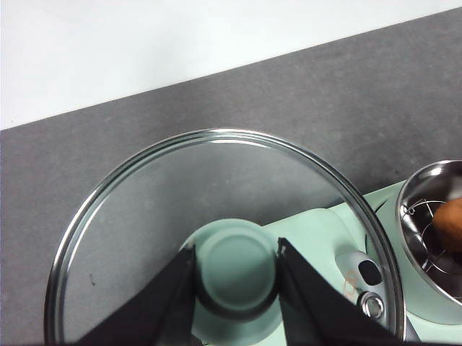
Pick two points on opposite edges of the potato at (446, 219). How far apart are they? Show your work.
Physical size ≈ 5.6 cm
Opposite edges: (446, 201), (446, 251)
Apparent size = 251 - 201 = 50 px
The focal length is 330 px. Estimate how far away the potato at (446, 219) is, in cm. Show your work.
Depth = focal length × physical size / apparent size = 330 × 5.6 / 50 = 37.0 cm
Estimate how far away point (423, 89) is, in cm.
57.8
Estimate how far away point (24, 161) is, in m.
0.499
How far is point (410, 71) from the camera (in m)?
0.598
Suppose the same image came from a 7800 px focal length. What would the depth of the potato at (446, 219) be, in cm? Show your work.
Depth = focal length × physical size / apparent size = 7800 × 5.6 / 50 = 873.6 cm
